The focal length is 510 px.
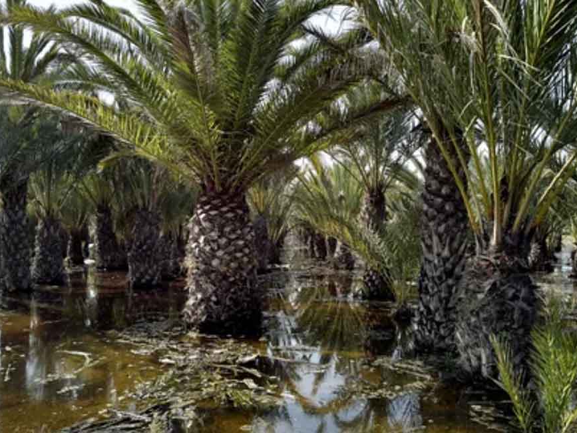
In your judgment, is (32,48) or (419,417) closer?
(419,417)

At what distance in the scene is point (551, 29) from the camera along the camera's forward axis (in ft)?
13.7

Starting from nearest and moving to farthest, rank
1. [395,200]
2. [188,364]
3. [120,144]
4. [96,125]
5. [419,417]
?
[419,417] < [188,364] < [96,125] < [120,144] < [395,200]

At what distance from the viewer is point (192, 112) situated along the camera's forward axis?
7034mm

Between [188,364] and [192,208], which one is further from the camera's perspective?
[192,208]

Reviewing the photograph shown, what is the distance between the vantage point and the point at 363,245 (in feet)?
31.5

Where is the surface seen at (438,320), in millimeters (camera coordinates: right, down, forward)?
(1869, 1300, 6439)

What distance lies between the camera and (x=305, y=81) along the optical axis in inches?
283

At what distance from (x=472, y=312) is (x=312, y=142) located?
4.17 m

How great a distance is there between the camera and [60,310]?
992 centimetres

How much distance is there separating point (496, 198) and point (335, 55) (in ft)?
10.9

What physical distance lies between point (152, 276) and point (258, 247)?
13.1 ft

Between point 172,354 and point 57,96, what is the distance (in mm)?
4123

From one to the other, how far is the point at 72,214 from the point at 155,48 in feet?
42.6

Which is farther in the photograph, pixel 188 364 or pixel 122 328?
pixel 122 328

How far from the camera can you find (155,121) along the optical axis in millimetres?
7508

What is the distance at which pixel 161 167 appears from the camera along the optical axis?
10909 mm

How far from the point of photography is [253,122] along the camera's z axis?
7.81 metres

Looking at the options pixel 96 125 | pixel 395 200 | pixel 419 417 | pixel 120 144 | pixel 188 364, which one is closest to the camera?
pixel 419 417

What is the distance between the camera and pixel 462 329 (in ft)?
17.9

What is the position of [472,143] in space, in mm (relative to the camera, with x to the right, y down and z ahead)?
(1799, -712, 5042)

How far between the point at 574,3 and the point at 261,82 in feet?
13.4

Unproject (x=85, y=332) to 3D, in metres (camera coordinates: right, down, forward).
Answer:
(-3.21, 1.82, 8.01)
